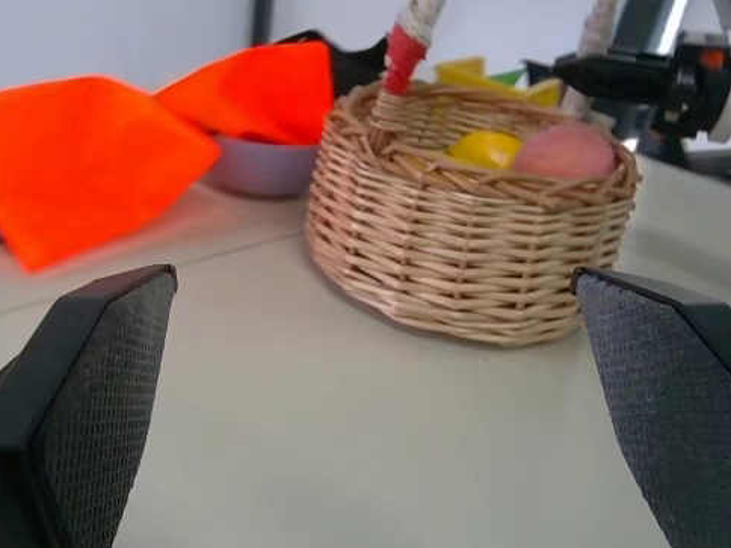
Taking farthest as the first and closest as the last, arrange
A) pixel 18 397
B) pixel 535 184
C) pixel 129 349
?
pixel 535 184 → pixel 129 349 → pixel 18 397

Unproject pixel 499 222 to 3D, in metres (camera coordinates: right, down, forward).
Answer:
(0.067, -0.026, 0.306)

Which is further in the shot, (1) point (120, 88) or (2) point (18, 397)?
(1) point (120, 88)

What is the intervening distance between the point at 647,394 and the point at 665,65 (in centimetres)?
36.3

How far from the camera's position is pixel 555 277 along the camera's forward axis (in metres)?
0.325

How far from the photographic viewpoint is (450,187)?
0.992 ft

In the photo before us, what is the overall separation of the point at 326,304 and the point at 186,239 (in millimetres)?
117

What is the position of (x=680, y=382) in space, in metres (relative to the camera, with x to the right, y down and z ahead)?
(0.039, 0.013, 0.077)

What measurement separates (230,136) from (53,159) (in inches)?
4.83

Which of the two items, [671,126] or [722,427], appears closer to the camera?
[722,427]

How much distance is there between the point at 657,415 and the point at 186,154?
14.39 inches

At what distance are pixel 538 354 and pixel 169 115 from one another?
11.25 inches

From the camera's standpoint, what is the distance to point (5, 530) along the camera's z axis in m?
0.057

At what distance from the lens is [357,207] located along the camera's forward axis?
333 millimetres

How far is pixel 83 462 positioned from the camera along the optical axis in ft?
0.216

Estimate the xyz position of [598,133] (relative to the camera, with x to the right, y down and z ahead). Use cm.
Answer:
(14.0, -8.5, 36.3)

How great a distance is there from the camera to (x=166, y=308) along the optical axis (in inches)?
3.82

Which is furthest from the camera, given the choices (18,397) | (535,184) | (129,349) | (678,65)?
(678,65)

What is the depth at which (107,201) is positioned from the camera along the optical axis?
1.223 feet

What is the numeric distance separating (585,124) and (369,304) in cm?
17.9

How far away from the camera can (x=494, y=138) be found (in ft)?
1.365

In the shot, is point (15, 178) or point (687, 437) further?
point (15, 178)

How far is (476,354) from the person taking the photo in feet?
1.094
